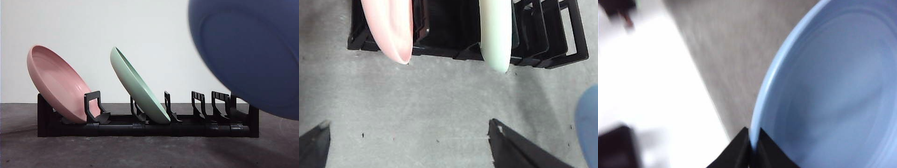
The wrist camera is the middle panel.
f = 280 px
How far should the hand move laterally to line up with the rack near (468, 30) (centimetres)? No need to be exact. Leave out the unit. Positive means right. -> 9
Is the gripper going to be short of the rack near (468, 30) even after moving 19cm in the direction it points? Write 1 for yes and 0 for no. -> 1
